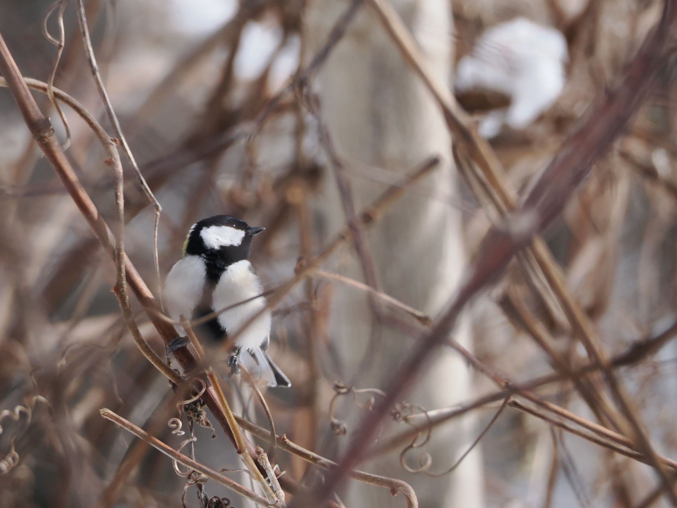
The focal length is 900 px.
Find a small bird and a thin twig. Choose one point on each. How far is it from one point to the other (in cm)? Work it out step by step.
Small bird: pixel (222, 294), depth: about 53.5 cm
Thin twig: pixel (265, 410), depth: about 47.6 cm
Gap in the image plane: about 6.6 cm
Depth gap = 53.5 - 47.6 = 5.9 cm
Distance = sqrt(gap in the image plane^2 + depth gap^2) = sqrt(6.6^2 + 5.9^2) = 8.9 cm
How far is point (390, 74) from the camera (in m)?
0.783
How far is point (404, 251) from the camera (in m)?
0.773
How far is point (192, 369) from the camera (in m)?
0.454
